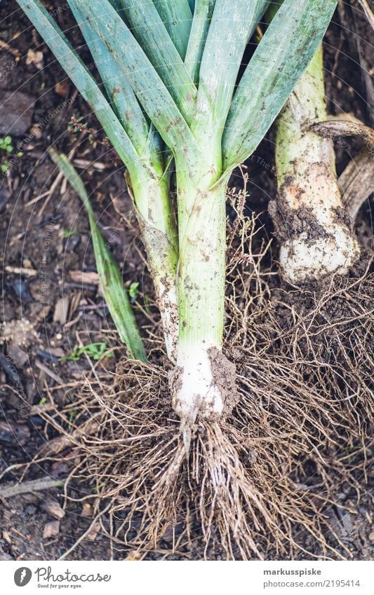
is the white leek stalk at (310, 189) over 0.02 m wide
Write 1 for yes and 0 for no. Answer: 1
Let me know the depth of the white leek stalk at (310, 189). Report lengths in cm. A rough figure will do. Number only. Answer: 57
